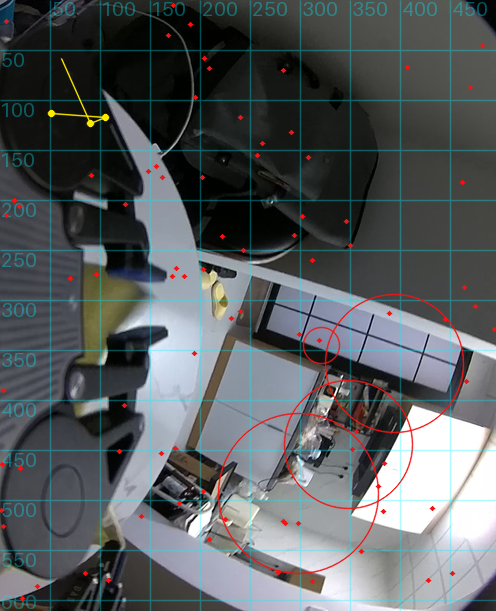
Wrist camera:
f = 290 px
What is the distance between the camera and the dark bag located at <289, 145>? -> Looks like 0.45 metres.
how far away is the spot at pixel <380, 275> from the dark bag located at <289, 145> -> Roughly 0.36 metres in a straight line.
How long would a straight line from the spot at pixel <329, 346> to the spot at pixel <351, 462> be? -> Somewhere around 1.06 metres.
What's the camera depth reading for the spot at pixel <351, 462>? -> About 1.97 metres.
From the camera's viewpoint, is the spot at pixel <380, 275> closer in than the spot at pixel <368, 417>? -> Yes.
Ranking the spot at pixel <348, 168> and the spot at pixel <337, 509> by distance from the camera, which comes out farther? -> The spot at pixel <337, 509> is the more distant one.
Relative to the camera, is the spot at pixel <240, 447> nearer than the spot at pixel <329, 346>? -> Yes.
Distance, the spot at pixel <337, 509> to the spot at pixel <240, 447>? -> About 1.22 metres, straight-line.
